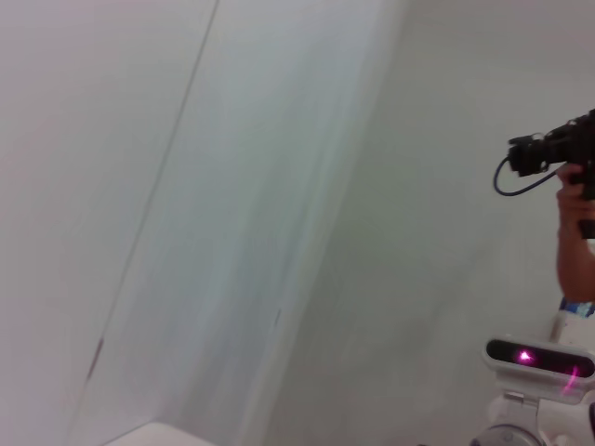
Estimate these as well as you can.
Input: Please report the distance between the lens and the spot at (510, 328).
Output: approximately 1.57 m
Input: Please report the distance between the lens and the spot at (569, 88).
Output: approximately 1.57 m
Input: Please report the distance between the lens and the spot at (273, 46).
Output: approximately 0.78 m
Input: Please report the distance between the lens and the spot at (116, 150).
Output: approximately 0.53 m
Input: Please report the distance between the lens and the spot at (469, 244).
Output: approximately 1.59 m
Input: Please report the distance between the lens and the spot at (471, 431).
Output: approximately 1.54 m
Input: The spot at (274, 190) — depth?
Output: approximately 1.00 m
